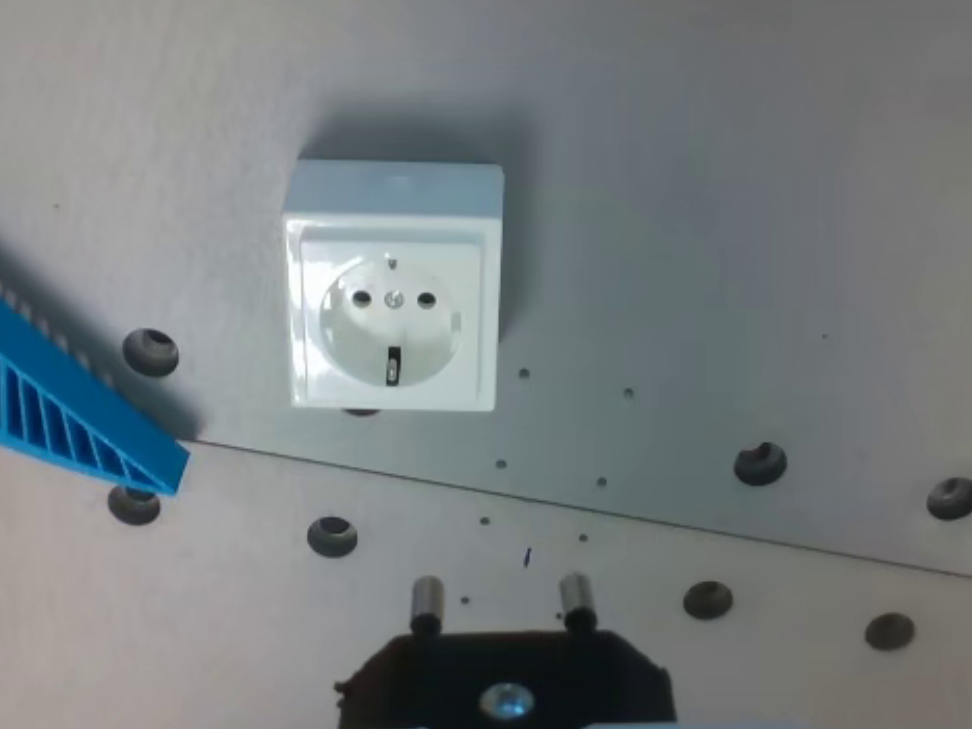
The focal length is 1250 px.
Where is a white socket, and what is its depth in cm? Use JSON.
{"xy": [393, 244], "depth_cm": 33.5}
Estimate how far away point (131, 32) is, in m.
0.353
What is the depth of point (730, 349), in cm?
40.3
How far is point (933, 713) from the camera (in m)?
0.485
